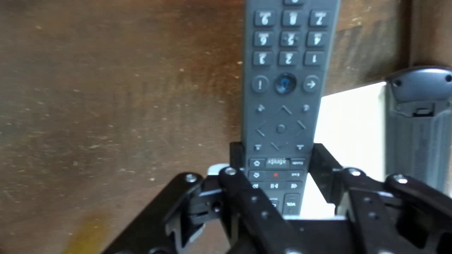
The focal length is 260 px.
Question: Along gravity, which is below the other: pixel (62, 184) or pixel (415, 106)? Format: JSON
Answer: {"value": "pixel (62, 184)"}

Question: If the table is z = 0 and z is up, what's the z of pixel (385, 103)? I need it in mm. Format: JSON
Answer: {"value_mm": 19}

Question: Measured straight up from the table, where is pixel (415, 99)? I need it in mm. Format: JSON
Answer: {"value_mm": 36}

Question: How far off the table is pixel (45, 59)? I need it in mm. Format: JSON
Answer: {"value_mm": 0}

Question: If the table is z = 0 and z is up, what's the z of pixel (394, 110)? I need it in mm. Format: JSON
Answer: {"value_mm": 29}

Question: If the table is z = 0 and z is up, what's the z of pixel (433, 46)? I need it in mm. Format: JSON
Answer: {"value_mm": 17}

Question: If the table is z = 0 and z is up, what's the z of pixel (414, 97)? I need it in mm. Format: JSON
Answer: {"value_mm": 35}

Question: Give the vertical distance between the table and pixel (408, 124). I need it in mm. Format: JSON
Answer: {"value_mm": 36}

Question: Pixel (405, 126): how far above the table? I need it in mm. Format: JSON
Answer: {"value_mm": 34}

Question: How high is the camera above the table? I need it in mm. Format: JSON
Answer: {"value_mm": 223}

